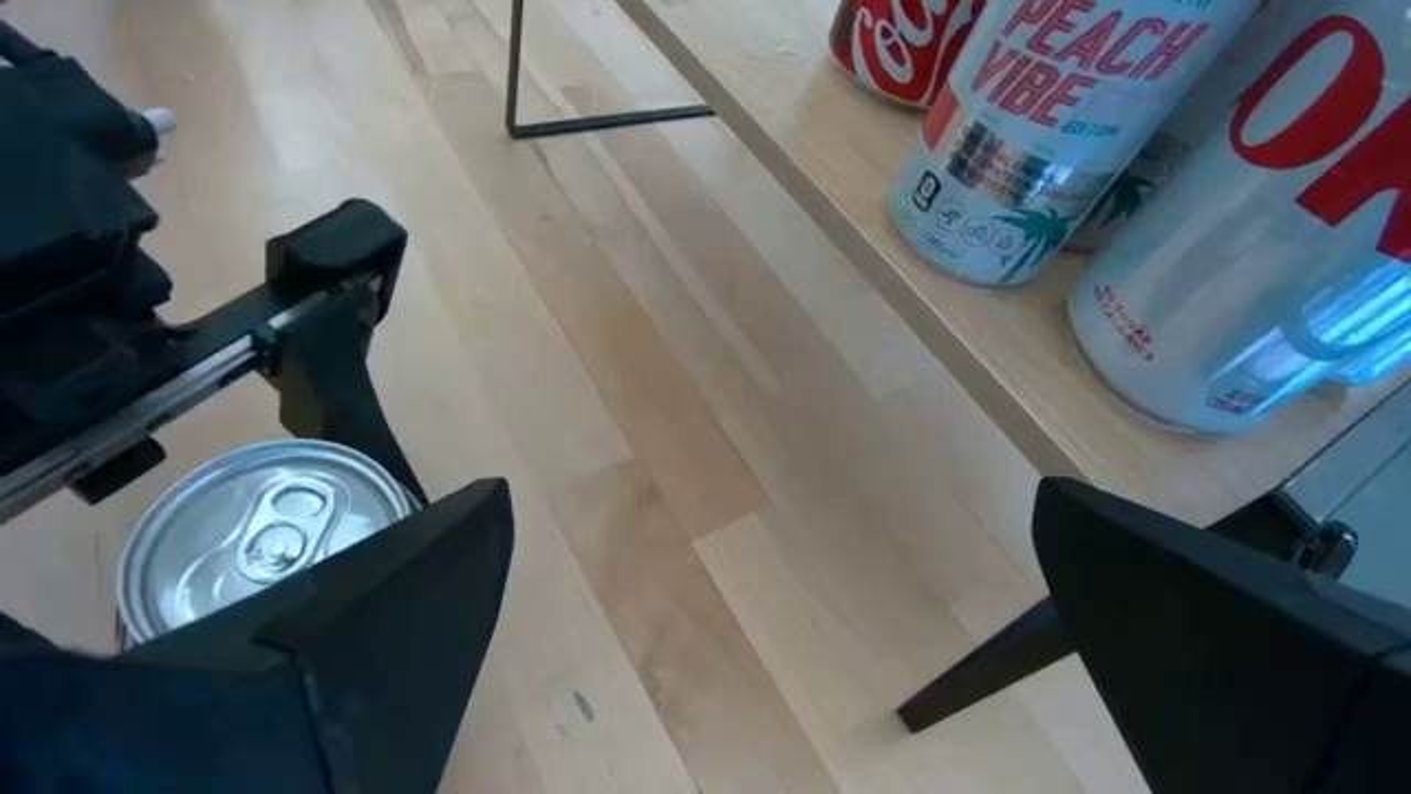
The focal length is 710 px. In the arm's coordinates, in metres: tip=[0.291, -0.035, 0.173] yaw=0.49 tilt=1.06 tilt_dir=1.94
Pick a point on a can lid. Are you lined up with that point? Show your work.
Can lid: at (287, 499)
Where the gripper would land, going straight down: (624, 771)
Offset right in the image ≈ -0.092 m
Offset up in the image ≈ 0.024 m
Image right, in the arm's axes = (cos(yaw), sin(yaw)) = (cos(0.49), sin(0.49)) = (0.882, 0.471)
Image up, in the arm's axes = (-sin(yaw), cos(yaw)) = (-0.471, 0.882)
Move = offset right * image right + offset up * image up = -0.092 * (0.882, 0.471) + 0.024 * (-0.471, 0.882) = (-0.092, -0.022) m
New position = tip + move = (0.291, -0.035) + (-0.092, -0.022) = (0.199, -0.057) m
Length of the move = sqrt((-0.092)^2 + (-0.022)^2) = 0.095 m
Lined up (within 0.02 m)? 0.095 >= 0.02, so no
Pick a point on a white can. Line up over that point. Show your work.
White can: at (1074, 69)
Where the gripper would land, going straight down: (624, 771)
Offset right in the image ≈ 0.076 m
Offset up in the image ≈ 0.117 m
Image right, in the arm's axes = (cos(yaw), sin(yaw)) = (cos(0.49), sin(0.49)) = (0.882, 0.471)
Image up, in the arm's axes = (-sin(yaw), cos(yaw)) = (-0.471, 0.882)
Move = offset right * image right + offset up * image up = 0.076 * (0.882, 0.471) + 0.117 * (-0.471, 0.882) = (0.012, 0.139) m
New position = tip + move = (0.291, -0.035) + (0.012, 0.139) = (0.303, 0.104) m
Length of the move = sqrt(0.012^2 + 0.139^2) = 0.140 m
Lined up before moving (within 0.02 m)? 0.140 >= 0.02, so no
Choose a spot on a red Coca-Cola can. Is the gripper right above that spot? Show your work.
Red Coca-Cola can: at (898, 36)
Where the gripper would land, going straight down: (624, 771)
Offset right in the image ≈ 0.064 m
Offset up in the image ≈ 0.214 m
Image right, in the arm's axes = (cos(yaw), sin(yaw)) = (cos(0.49), sin(0.49)) = (0.882, 0.471)
Image up, in the arm's axes = (-sin(yaw), cos(yaw)) = (-0.471, 0.882)
Move = offset right * image right + offset up * image up = 0.064 * (0.882, 0.471) + 0.214 * (-0.471, 0.882) = (-0.044, 0.219) m
New position = tip + move = (0.291, -0.035) + (-0.044, 0.219) = (0.247, 0.184) m
Length of the move = sqrt((-0.044)^2 + 0.219^2) = 0.223 m
Lined up (within 0.02 m)? 0.223 >= 0.02, so no
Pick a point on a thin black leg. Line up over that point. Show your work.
Thin black leg: at (640, 117)
Where the gripper would land, going straight down: (624, 771)
Offset right in the image ≈ -0.021 m (measured parallel to the ground, though from here the point appears right of the landing spot)
Offset up in the image ≈ 0.411 m
Image right, in the arm's axes = (cos(yaw), sin(yaw)) = (cos(0.49), sin(0.49)) = (0.882, 0.471)
Image up, in the arm's axes = (-sin(yaw), cos(yaw)) = (-0.471, 0.882)
Move = offset right * image right + offset up * image up = -0.021 * (0.882, 0.471) + 0.411 * (-0.471, 0.882) = (-0.212, 0.353) m
New position = tip + move = (0.291, -0.035) + (-0.212, 0.353) = (0.079, 0.318) m
Length of the move = sqrt((-0.212)^2 + 0.353^2) = 0.412 m
Lined up before moving (within 0.02 m)? 0.412 >= 0.02, so no
